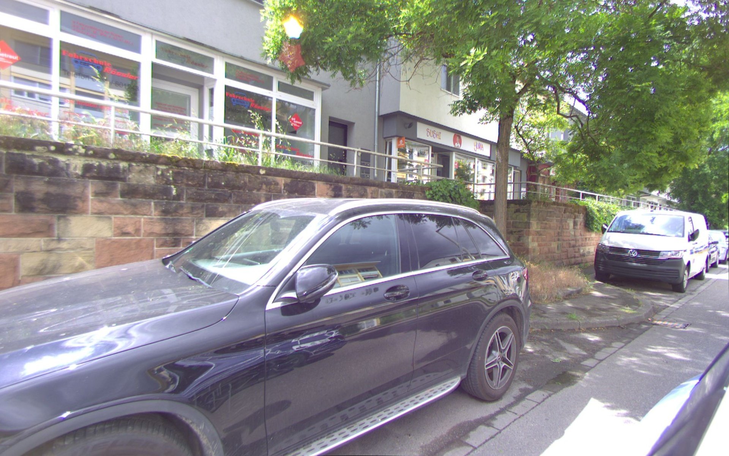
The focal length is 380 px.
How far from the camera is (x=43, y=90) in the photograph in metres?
3.35

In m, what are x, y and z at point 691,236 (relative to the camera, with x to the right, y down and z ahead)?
(7.96, 0.31, 9.04)

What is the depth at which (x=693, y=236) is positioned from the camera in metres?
9.04

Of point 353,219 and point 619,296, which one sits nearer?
point 353,219

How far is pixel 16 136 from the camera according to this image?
3117mm

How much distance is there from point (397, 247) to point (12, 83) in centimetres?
353

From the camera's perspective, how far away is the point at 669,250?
8862 mm

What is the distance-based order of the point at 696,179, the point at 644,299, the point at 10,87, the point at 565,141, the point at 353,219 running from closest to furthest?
the point at 353,219 → the point at 10,87 → the point at 644,299 → the point at 565,141 → the point at 696,179

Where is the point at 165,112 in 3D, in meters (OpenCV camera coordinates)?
(-2.06, -1.13, 3.99)

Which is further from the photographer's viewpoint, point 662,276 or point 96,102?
point 662,276

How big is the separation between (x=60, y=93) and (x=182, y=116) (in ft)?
3.42

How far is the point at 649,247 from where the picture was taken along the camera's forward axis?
897 centimetres

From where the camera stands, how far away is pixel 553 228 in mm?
10147

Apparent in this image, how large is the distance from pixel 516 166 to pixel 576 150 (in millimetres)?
8382

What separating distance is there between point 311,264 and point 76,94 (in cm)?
264

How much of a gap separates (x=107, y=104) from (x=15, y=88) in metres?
0.67

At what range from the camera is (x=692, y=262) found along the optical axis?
29.9 ft

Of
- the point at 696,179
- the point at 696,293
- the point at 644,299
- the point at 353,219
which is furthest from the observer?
the point at 696,179

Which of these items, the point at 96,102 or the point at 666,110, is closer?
the point at 96,102

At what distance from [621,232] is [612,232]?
252 millimetres

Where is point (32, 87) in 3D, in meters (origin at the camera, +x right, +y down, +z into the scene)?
(-3.03, -1.21, 3.49)

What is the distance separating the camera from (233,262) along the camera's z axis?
3307mm

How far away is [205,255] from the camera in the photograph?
9.90 feet
